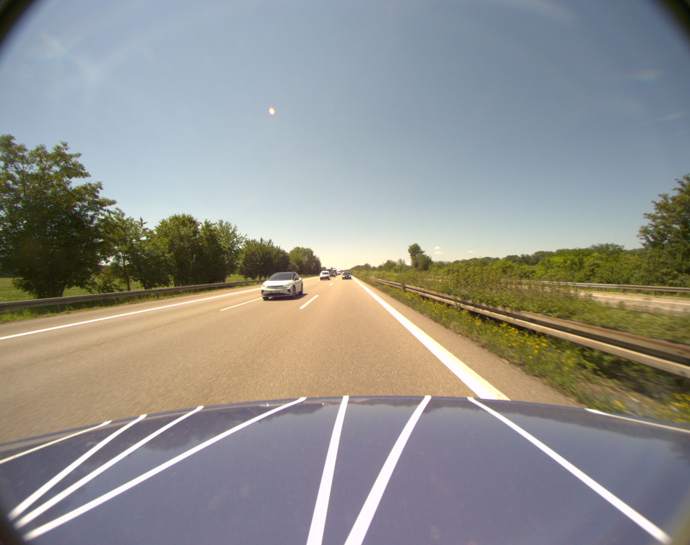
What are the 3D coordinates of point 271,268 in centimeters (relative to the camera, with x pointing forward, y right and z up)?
(5359, -1663, 151)

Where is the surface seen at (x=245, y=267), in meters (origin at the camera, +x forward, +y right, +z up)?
(47.98, -19.98, 1.44)

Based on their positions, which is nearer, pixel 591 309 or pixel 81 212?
pixel 591 309

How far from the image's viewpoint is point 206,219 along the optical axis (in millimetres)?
30276

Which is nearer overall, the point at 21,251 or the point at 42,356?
the point at 42,356

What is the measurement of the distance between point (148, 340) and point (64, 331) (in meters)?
4.19

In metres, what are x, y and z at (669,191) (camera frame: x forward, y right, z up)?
(19.50, 26.04, 6.75)

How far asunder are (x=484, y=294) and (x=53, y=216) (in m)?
22.8

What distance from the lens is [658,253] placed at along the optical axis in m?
20.3

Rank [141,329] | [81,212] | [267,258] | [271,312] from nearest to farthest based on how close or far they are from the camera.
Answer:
[141,329] → [271,312] → [81,212] → [267,258]

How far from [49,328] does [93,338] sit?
3575 millimetres

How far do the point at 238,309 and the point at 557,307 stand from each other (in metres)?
11.3

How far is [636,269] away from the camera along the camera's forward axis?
70.5ft

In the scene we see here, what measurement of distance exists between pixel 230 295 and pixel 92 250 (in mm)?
9152

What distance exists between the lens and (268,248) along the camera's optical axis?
53364 millimetres

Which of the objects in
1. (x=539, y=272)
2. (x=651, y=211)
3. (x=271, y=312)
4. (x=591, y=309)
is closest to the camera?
(x=591, y=309)

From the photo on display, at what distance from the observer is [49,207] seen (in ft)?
46.5

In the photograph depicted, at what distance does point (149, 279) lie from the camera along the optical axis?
847 inches

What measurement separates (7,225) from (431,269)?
2957 inches

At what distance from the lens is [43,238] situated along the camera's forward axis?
544 inches

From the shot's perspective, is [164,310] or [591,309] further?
[164,310]

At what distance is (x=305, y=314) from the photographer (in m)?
9.55

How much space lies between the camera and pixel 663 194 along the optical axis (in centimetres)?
2041
